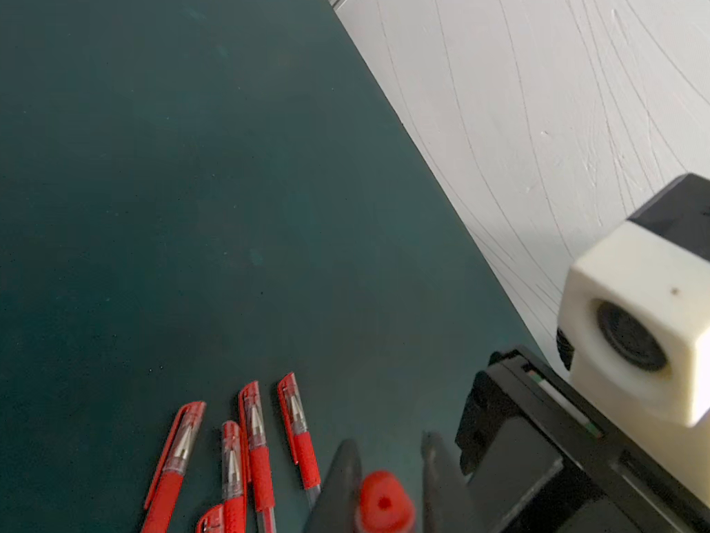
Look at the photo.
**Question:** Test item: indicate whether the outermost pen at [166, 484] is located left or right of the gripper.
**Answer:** left

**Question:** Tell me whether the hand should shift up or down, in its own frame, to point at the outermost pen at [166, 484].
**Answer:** down

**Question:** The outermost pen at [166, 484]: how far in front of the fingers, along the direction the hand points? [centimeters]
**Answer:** 7.7

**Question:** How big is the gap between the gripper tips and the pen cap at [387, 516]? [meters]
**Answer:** 0.022

